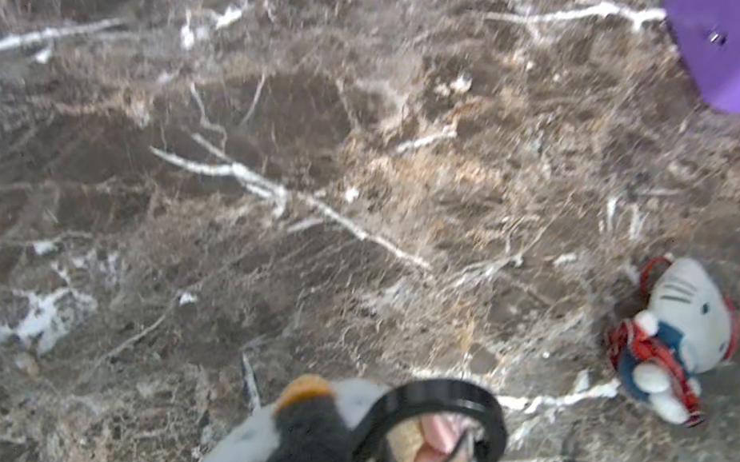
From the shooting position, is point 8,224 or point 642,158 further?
point 642,158

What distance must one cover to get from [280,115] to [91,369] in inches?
6.24

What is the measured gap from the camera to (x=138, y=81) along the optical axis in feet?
1.127

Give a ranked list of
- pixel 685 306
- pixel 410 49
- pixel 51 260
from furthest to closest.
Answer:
pixel 410 49
pixel 51 260
pixel 685 306

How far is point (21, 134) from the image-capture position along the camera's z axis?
0.327 m

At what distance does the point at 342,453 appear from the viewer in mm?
111

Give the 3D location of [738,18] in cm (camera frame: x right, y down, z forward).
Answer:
(26.1, -14.1, 33.3)

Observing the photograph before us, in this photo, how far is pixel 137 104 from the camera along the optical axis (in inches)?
13.33

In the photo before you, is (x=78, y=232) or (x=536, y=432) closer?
(x=536, y=432)

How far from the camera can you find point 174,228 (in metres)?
0.314

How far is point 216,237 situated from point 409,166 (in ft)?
0.384

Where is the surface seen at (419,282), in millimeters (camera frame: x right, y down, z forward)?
(31, 27, 312)

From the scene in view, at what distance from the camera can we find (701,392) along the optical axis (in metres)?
0.300

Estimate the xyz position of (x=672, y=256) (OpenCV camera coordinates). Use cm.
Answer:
(19.9, 1.6, 32.8)

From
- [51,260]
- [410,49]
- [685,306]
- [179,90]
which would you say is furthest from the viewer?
[410,49]

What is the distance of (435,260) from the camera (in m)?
0.318

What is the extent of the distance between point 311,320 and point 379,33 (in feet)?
0.626

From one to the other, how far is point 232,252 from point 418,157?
12.1cm

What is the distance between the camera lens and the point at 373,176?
33.4 centimetres

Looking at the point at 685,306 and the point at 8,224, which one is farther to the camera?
the point at 8,224

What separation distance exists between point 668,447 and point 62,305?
32.6 centimetres

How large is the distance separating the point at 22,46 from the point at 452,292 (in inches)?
11.18

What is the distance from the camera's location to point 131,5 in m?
0.362
